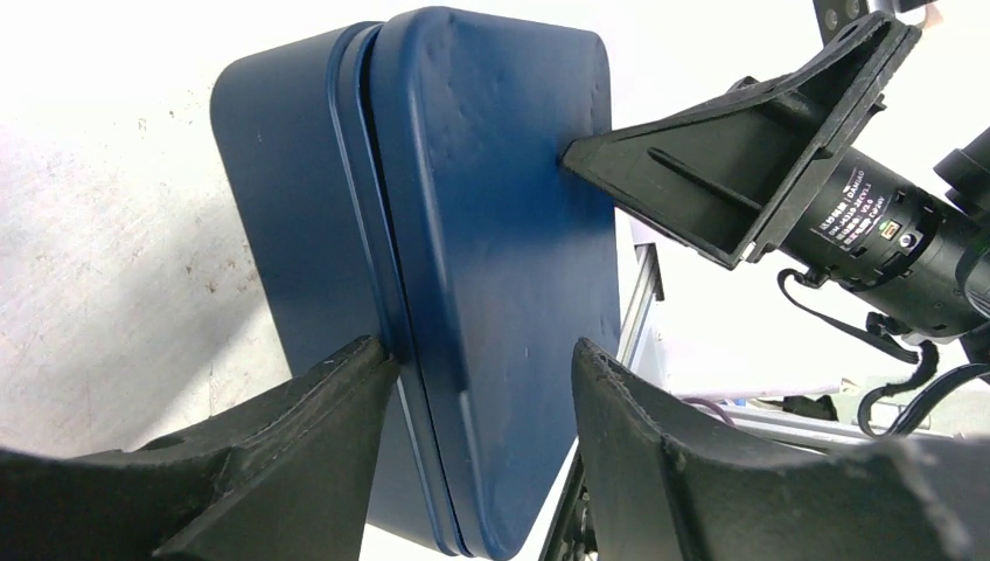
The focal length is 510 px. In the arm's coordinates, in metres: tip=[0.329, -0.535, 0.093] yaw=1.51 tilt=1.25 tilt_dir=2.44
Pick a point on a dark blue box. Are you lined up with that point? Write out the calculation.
Dark blue box: at (397, 125)
Spot straight below the gripper: (474, 344)
Offset right in the picture ≈ -0.032 m
Offset up in the picture ≈ 0.055 m
Picture right, in the arm's axes = (cos(yaw), sin(yaw)) = (cos(1.51), sin(1.51)) = (0.061, 0.998)
Picture up, in the arm's axes = (-sin(yaw), cos(yaw)) = (-0.998, 0.061)
Move = offset right × picture right + offset up × picture up = -0.032 × (0.061, 0.998) + 0.055 × (-0.998, 0.061) = (-0.057, -0.029) m
Goal = tip + move = (0.329, -0.535) + (-0.057, -0.029) = (0.272, -0.564) m
Length of the move = √((-0.057)² + (-0.029)²) = 0.064 m
Lined up (within 0.02 m)? 0.064 ≥ 0.02, so no
